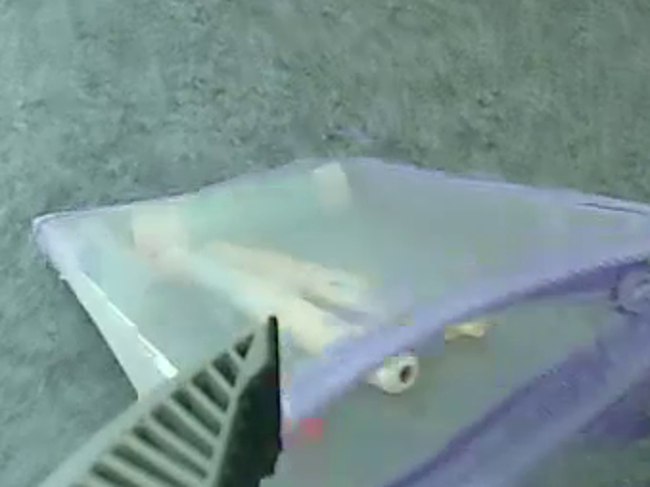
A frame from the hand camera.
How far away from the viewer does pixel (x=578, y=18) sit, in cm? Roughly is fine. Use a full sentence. The range from the camera to pixel (x=578, y=18) is 46 cm.
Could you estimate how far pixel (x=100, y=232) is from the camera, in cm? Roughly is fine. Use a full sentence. In this image, the depth of pixel (x=100, y=232) is roughly 34 cm.
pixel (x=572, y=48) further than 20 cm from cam yes
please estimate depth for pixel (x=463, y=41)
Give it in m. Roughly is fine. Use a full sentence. In camera coordinates, pixel (x=463, y=41) has a depth of 0.43 m.
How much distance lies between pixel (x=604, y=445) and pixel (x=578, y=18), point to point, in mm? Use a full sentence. Between pixel (x=604, y=445) and pixel (x=578, y=18), the distance is 230 mm.
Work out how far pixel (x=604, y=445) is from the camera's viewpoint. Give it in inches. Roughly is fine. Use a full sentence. Seen from the camera, pixel (x=604, y=445) lies at a depth of 14 in.
